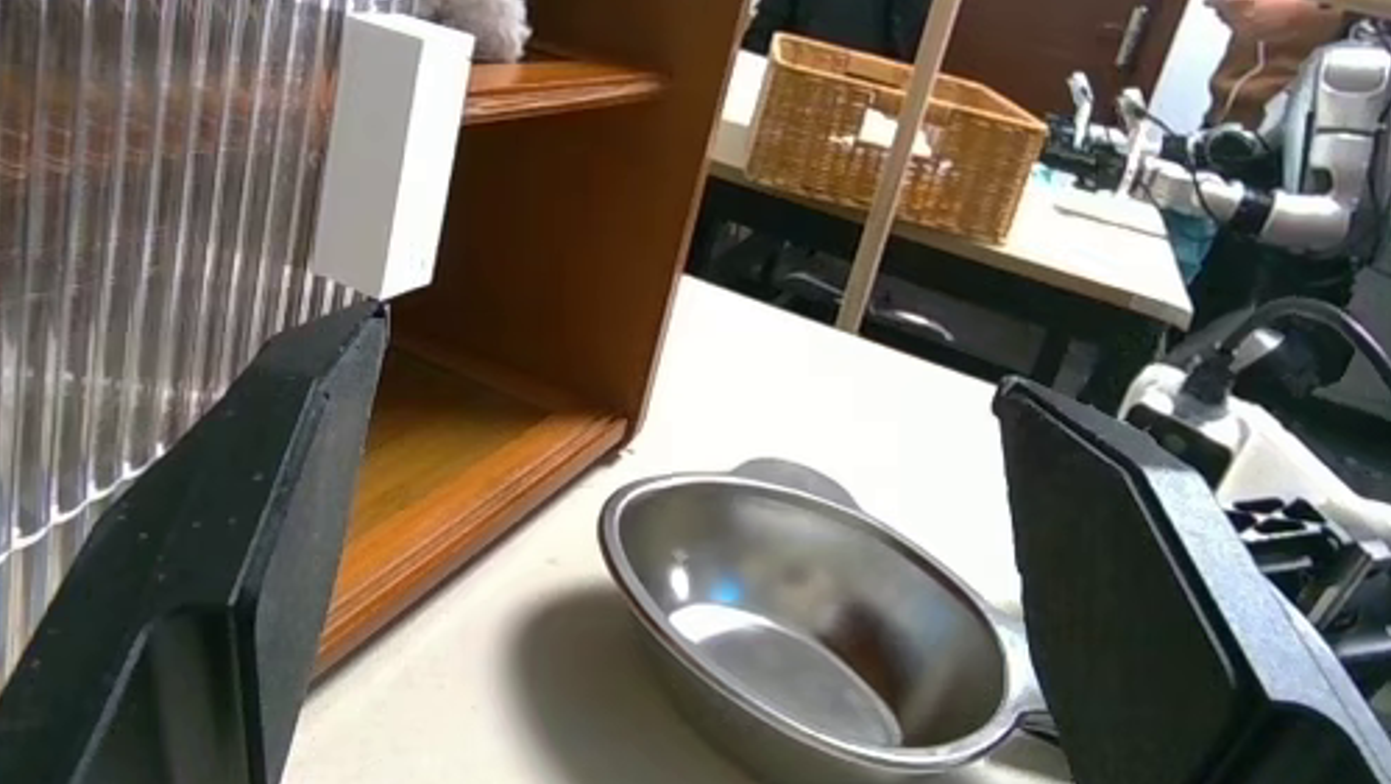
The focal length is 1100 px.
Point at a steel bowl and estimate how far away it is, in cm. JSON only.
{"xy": [823, 648], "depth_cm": 39.5}
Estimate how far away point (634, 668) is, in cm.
36.6
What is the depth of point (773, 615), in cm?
40.3
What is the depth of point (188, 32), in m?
0.19
